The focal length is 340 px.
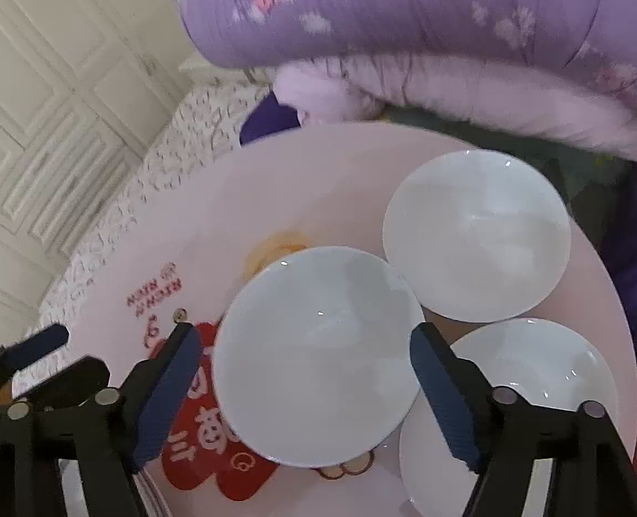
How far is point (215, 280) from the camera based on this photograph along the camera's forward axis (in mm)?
318

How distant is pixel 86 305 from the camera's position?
1.264ft

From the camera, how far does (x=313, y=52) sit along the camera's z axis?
487 mm

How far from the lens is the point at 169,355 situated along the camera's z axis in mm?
89

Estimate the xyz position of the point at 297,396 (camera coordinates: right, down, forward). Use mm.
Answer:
(-12, 87, 201)

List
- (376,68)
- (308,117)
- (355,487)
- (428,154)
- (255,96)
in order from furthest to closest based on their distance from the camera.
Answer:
(255,96)
(308,117)
(376,68)
(428,154)
(355,487)

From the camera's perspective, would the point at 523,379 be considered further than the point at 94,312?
No

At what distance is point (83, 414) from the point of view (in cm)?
6.1

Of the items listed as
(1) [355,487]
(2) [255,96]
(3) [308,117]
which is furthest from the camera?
(2) [255,96]

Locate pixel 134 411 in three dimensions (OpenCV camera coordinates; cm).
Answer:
(-4.3, 3.7, 6.6)

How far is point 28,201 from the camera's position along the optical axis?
4.177 ft

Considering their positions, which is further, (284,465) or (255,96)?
(255,96)

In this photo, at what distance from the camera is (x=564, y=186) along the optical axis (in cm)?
52.6

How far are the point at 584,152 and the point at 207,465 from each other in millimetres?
725

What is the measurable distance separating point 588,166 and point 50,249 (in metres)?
2.236

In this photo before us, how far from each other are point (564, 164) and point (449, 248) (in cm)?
54.6

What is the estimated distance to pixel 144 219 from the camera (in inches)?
16.34

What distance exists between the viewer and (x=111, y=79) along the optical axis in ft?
4.516

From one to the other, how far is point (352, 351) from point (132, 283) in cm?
29.1

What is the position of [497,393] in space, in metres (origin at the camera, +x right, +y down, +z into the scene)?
(0.045, 0.034, 0.071)

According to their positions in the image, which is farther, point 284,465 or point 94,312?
point 94,312

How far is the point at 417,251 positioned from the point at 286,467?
17.7cm

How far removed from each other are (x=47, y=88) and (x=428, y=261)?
1.881 m
